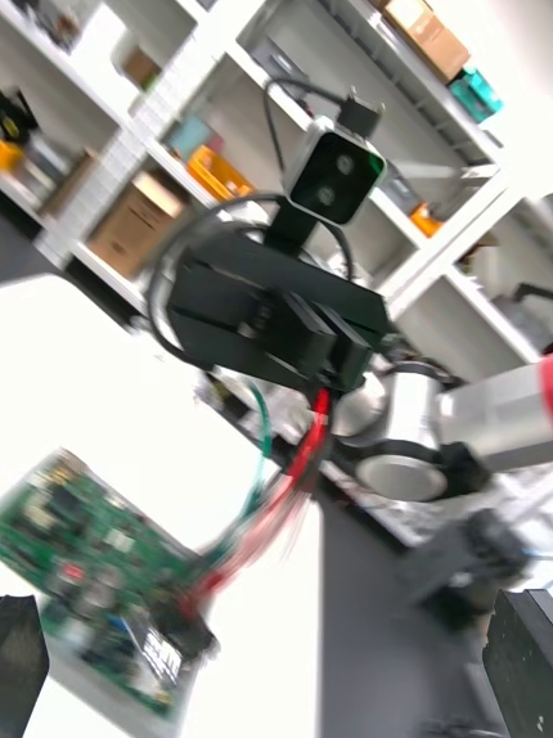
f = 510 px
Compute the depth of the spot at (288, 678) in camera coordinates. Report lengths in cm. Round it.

The distance between the lens and the spot at (288, 678) is 63 centimeters.

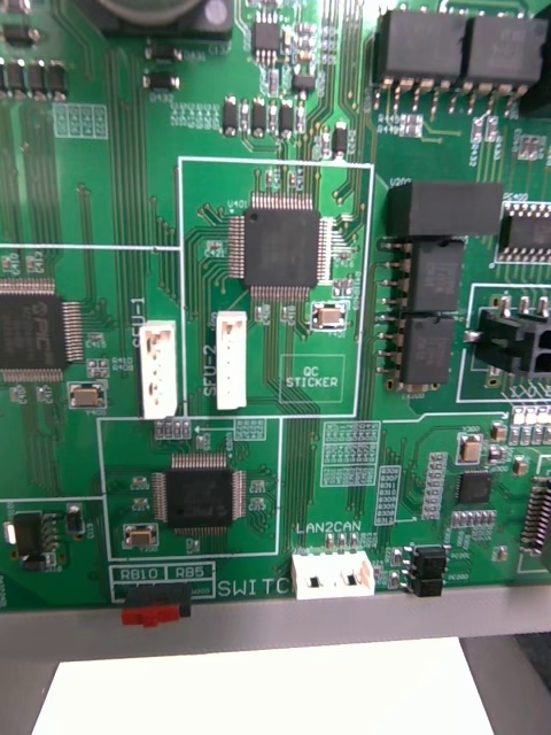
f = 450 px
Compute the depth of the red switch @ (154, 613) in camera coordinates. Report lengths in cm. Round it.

The distance between the lens and the red switch @ (154, 613) is 7 centimeters.

